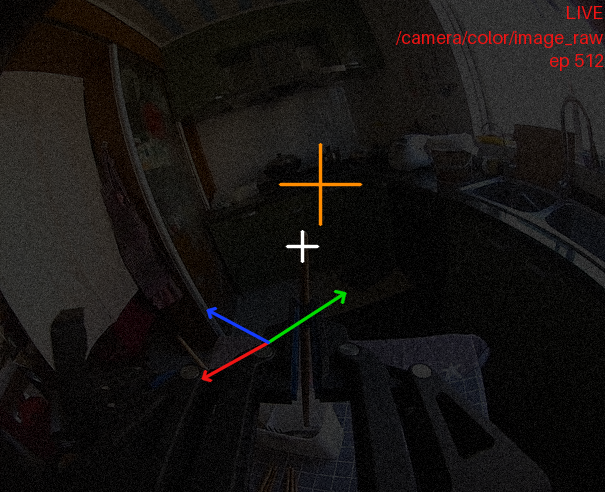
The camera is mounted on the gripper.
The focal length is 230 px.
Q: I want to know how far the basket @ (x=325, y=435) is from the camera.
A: ~0.6 ft
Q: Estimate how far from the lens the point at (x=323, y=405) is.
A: ~0.7 ft
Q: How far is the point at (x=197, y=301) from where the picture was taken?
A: ~4.1 ft
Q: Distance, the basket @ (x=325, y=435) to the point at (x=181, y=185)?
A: ~5.4 ft
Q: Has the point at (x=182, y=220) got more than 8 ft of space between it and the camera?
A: No
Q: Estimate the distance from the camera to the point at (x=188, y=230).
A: ~4.6 ft
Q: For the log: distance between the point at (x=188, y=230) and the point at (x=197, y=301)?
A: ~1.5 ft
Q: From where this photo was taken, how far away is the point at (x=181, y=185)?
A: ~4.7 ft
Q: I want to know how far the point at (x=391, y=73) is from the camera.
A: ~4.6 ft
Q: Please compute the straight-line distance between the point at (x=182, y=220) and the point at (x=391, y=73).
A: ~6.5 ft
